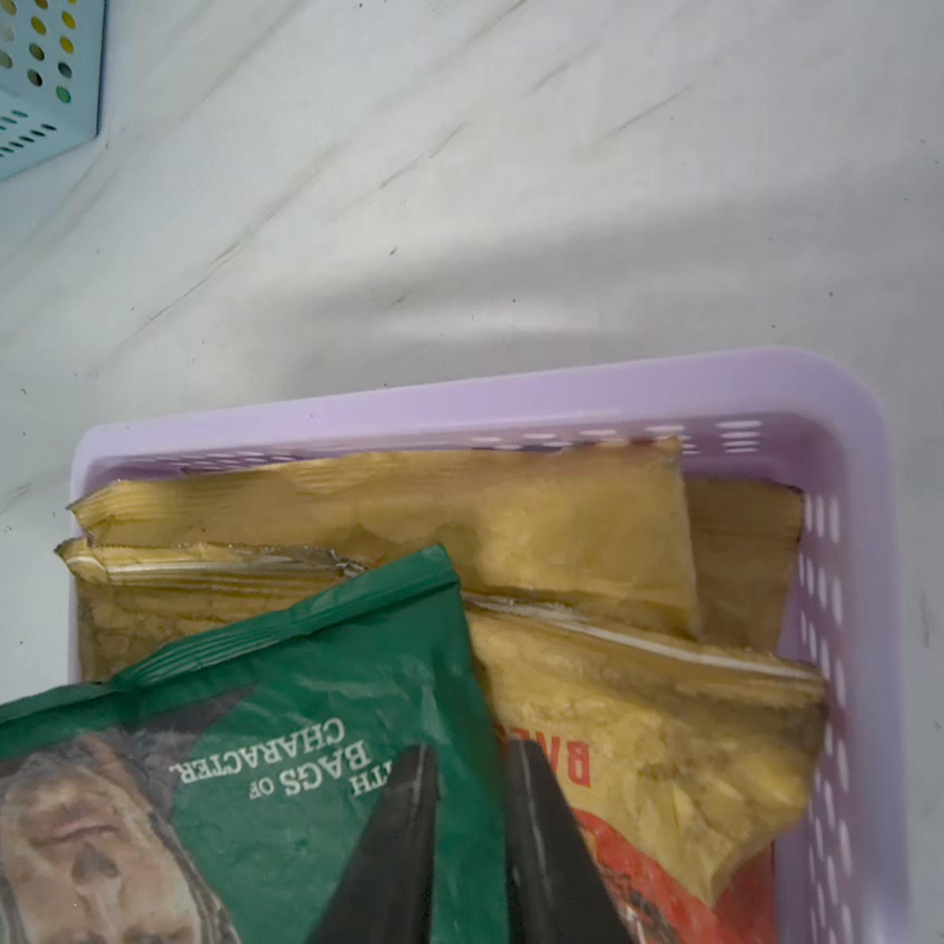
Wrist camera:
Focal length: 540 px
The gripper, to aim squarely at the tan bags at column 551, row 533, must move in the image up.
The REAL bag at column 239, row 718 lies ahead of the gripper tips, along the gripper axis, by 34 mm.
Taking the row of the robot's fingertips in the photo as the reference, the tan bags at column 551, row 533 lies above it.
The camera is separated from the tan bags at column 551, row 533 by 131 mm.
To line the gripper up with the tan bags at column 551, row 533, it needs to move 19 mm right.
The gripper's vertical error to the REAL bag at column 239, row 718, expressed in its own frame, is 28 mm down.
